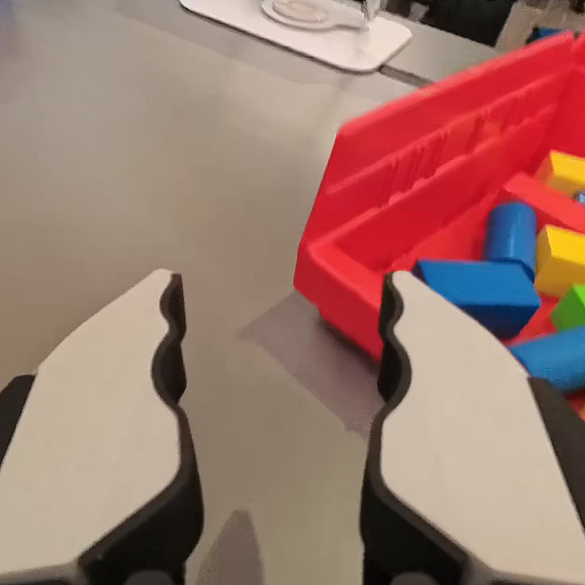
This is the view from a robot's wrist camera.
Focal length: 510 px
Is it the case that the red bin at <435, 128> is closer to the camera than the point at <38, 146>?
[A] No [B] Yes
[B] Yes
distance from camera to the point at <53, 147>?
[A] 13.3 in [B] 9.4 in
[A] 13.3 in
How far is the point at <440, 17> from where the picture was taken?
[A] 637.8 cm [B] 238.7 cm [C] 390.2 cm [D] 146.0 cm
[D] 146.0 cm
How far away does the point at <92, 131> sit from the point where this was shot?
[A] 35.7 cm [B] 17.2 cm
[A] 35.7 cm
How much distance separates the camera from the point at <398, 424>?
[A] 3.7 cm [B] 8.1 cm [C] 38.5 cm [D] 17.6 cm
[B] 8.1 cm
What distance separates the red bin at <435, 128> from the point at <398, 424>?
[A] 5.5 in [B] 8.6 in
[B] 8.6 in
